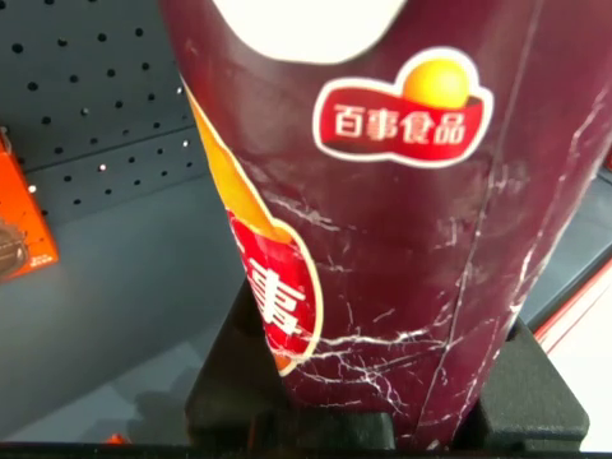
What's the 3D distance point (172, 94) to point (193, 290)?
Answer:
15 cm.
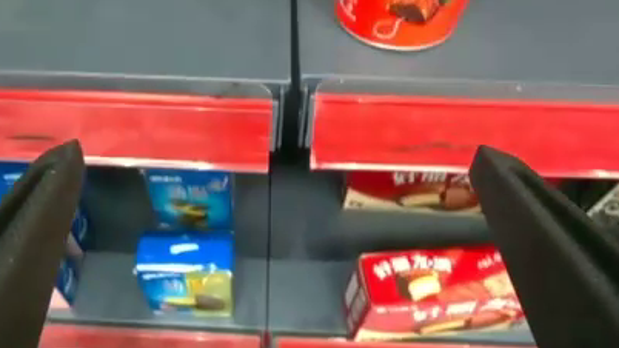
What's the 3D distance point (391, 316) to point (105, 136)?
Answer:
36 cm.
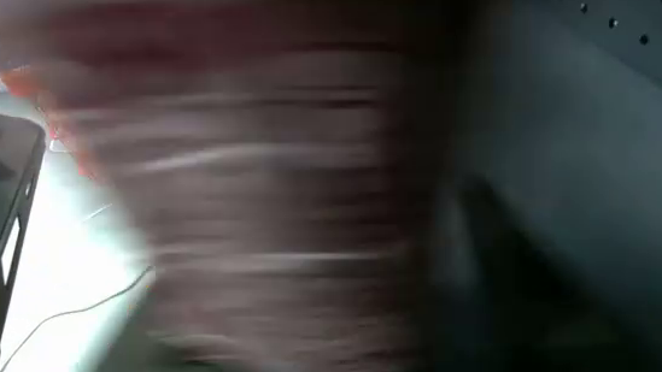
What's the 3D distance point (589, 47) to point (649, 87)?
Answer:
5 cm.
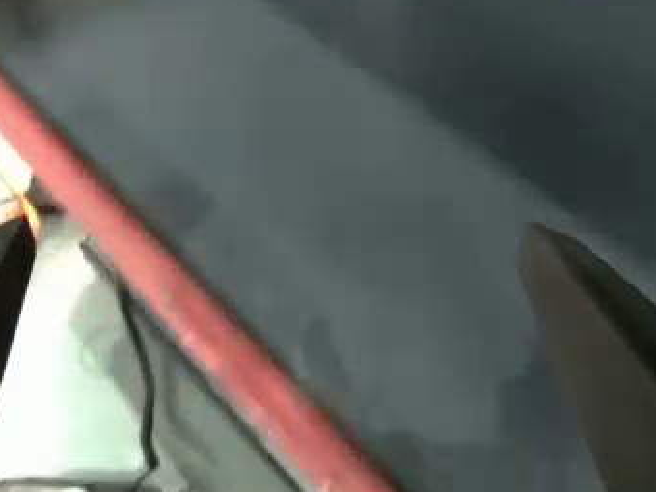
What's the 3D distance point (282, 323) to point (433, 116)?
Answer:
14 cm.
